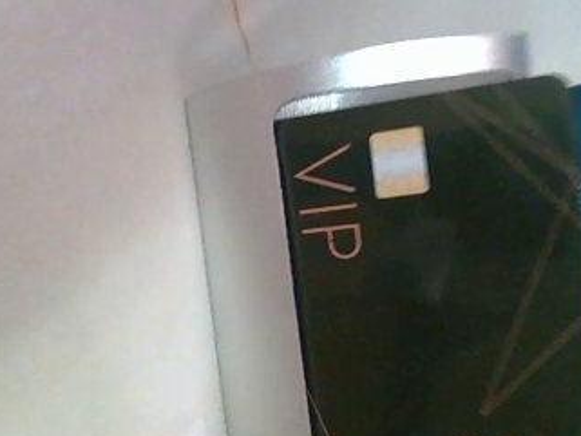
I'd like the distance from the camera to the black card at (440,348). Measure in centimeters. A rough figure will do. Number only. 12
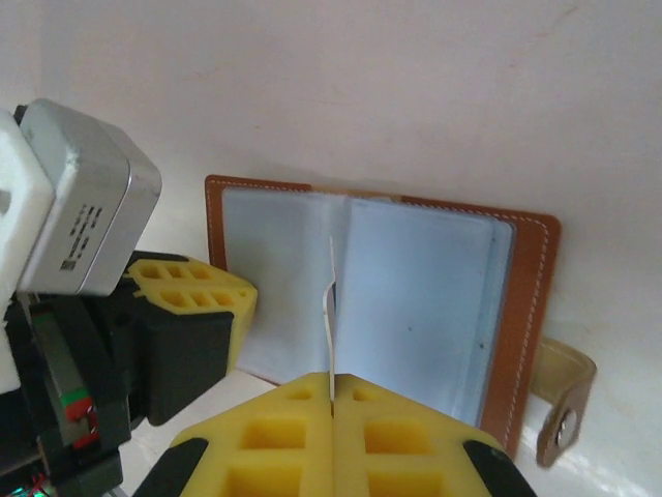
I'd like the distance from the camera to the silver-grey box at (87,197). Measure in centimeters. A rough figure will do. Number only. 10
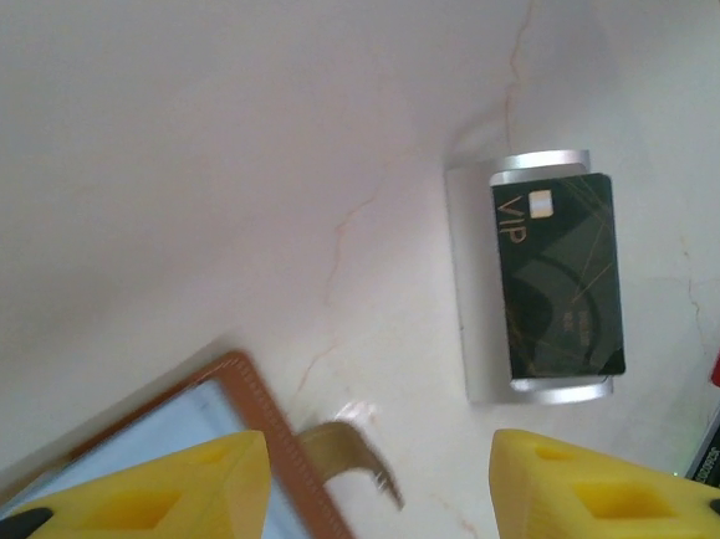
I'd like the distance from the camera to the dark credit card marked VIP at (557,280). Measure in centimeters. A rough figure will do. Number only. 20
